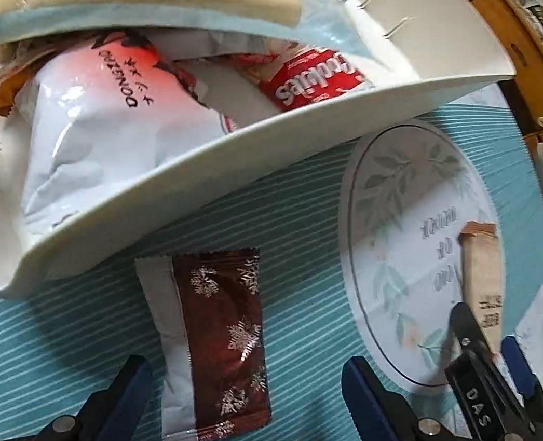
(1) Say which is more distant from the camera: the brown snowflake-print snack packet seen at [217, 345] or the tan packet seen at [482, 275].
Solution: The tan packet.
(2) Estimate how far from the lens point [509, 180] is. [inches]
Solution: Around 10.9 in.
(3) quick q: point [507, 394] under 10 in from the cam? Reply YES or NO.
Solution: YES.
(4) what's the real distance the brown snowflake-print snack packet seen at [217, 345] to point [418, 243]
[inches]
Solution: Around 5.4 in.
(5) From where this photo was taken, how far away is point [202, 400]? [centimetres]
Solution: Around 11.0 cm.
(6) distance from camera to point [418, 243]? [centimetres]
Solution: Around 18.5 cm.
